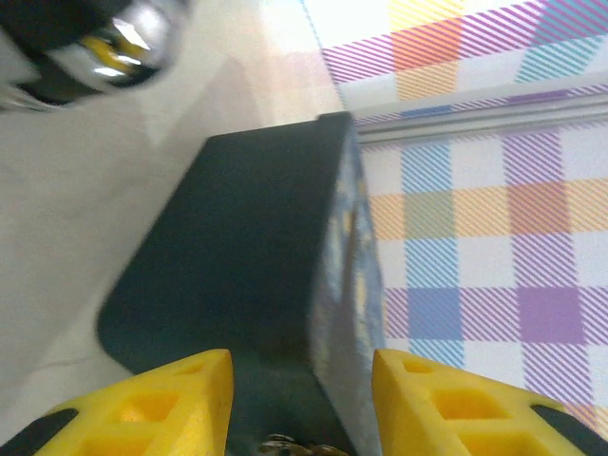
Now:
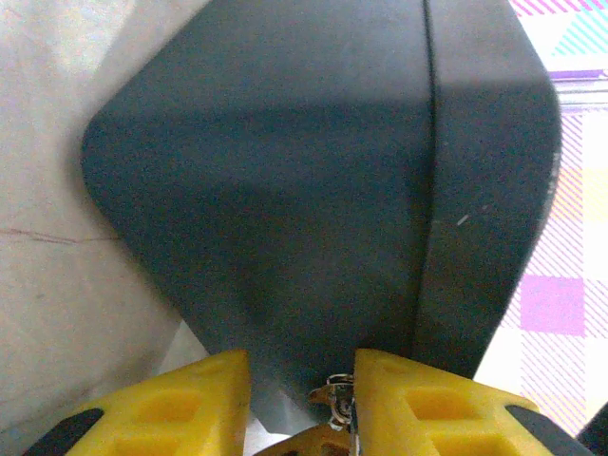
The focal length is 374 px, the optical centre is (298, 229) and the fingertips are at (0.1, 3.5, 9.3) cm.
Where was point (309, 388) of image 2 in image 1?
[259, 440]
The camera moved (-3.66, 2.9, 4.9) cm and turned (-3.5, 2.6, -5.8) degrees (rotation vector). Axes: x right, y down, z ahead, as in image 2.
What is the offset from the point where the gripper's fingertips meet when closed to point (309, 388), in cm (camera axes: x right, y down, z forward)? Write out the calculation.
Same point in image 1: (259, 440)
Lens distortion: small
Without the rotation = (259, 440) rotated by (3.5, -2.6, 5.8) degrees = (224, 407)
Disparity in x = 224 - 309 = -85 px
Pixels from centre = 224 - 298 = -74 px
Depth = (focal length × move right - pixels from centre × move ahead) / disparity = (374 × (-3.66) - (-74) × 4.9) / (-85) = (-1368.84 - (-362.6)) / (-85) = -1006.24 / (-85) = 11.8 cm
Right of the camera = (x - centre x) × depth / focal length = (309 - 298) × 11.8 / 374 = 0.3 cm
Down from the camera = (y - centre y) × depth / focal length = (388 - 229) × 11.8 / 374 = 5.0 cm
Offset = (right, down, depth) - fingertips = (0.3, 5.0, 11.8) - (0.1, 3.5, 9.3) = (0.2, 1.5, 2.5) cm
Would closing now pinch that exact spot? no
